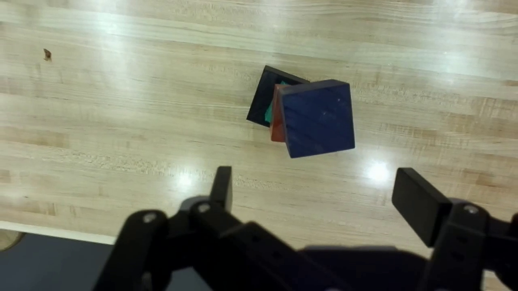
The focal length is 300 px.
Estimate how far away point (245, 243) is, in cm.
8.7
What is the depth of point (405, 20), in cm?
38.5
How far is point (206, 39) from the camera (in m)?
0.411
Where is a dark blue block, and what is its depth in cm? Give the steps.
Pixel: (315, 102)
Edge pixels: (283, 122), (352, 113)
Apparent size = √((352 − 283)² + (122 − 113)²) = 70 px
Physical size ≈ 5.1 cm
Distance from the camera = focal length × physical size / apparent size = 300 × 5.1 / 70 = 21.9 cm
